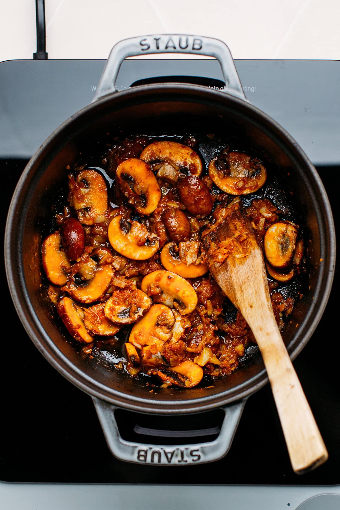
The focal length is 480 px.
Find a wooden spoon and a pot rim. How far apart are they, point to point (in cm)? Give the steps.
Wooden spoon: at (264, 331), depth ≈ 35.6 cm
Pot rim: at (78, 374), depth ≈ 36.4 cm
Offset across the image ≈ 14.4 cm
Depth offset = 36.4 - 35.6 = 0.8 cm
Distance = √(offset across the image² + depth offset²) = √(14.4² + 0.8²) = 14.4 cm
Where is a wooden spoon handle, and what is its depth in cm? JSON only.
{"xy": [289, 399], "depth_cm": 32.2}
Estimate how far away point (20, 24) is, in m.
0.430
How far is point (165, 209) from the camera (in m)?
0.405
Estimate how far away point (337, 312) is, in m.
0.399
